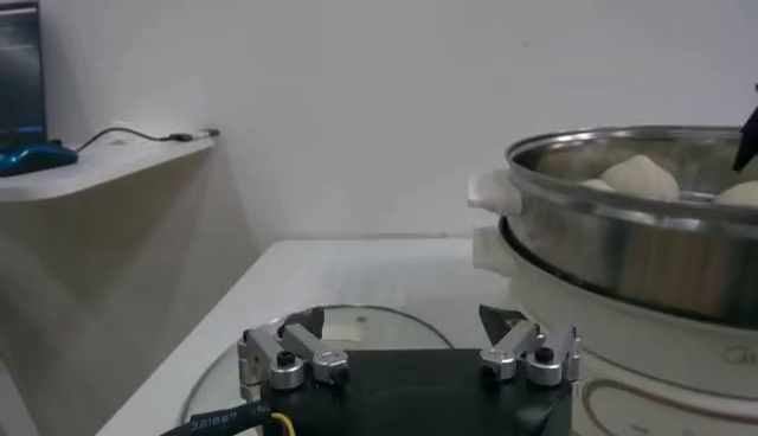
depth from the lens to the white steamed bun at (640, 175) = 15 inches
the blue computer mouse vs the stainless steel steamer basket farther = the blue computer mouse
